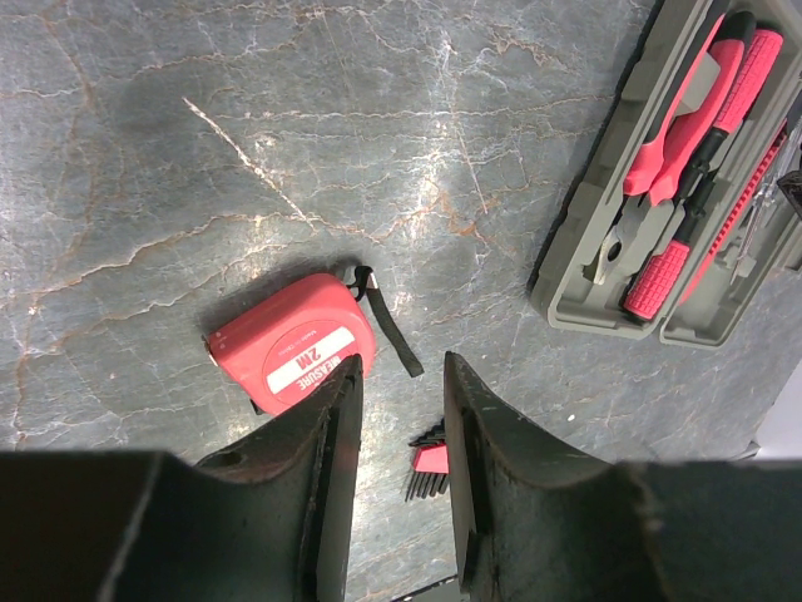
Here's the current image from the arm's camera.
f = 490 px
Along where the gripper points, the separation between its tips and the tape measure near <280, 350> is 3.1 cm.
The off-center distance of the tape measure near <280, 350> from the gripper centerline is 4.9 cm left.
